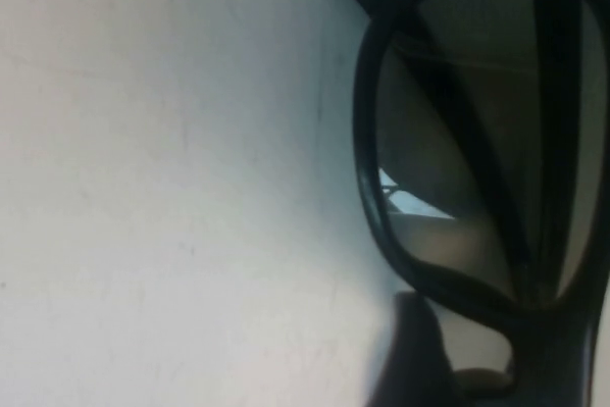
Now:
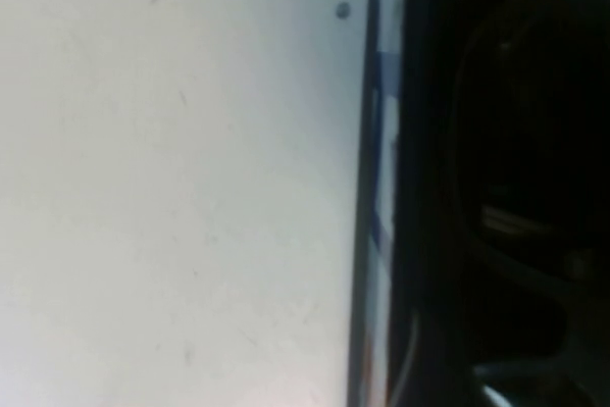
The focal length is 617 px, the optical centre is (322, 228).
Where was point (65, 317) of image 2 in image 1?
out of view
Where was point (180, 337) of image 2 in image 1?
out of view
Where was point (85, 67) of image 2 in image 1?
out of view
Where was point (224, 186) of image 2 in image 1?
out of view
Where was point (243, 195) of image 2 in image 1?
out of view
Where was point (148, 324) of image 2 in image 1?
out of view
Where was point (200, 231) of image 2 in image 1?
out of view
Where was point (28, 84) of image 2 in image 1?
out of view
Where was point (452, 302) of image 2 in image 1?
on the gripper
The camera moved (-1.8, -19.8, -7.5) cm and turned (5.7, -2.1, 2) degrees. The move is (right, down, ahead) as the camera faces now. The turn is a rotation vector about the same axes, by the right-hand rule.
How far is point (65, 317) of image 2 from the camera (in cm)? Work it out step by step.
In image 1: out of view, so can't triangulate
Estimated depth ~ 14.9 cm
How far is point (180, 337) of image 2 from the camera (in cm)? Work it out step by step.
In image 1: out of view, so can't triangulate
Estimated depth ~ 15.1 cm
